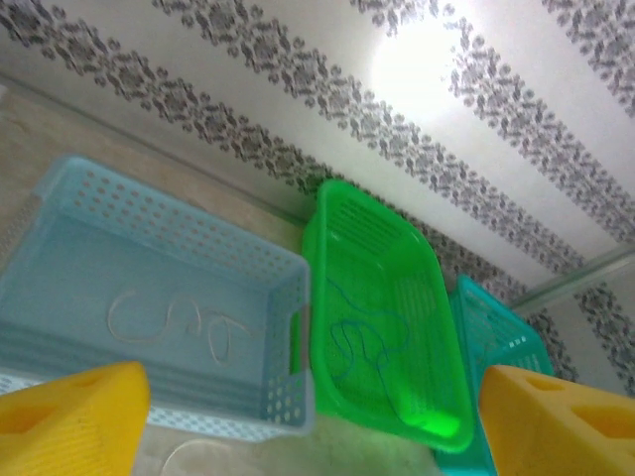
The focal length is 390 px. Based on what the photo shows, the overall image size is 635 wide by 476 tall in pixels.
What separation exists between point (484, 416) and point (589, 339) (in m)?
0.912

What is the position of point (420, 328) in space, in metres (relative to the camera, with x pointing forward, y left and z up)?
(0.626, -0.176, -0.141)

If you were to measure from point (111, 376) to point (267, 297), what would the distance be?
447 mm

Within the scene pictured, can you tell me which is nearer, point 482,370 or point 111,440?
point 111,440

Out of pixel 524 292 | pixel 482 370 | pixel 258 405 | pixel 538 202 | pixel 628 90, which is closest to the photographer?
pixel 258 405

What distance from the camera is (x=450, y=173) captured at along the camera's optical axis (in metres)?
0.642

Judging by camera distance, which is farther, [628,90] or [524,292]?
[524,292]

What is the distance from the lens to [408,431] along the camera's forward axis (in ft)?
1.397

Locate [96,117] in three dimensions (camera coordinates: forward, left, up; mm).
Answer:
(534, 296, 171)

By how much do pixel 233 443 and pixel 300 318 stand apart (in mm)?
147

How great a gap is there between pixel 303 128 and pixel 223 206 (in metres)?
0.163

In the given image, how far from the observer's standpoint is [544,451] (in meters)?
0.071

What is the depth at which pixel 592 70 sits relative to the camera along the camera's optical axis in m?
0.515

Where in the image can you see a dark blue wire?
[366, 342]

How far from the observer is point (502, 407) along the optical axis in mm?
85

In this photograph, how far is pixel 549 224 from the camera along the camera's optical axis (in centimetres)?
74.5

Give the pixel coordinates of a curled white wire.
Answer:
[199,319]

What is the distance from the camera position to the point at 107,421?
0.256ft

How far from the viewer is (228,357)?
0.446 metres
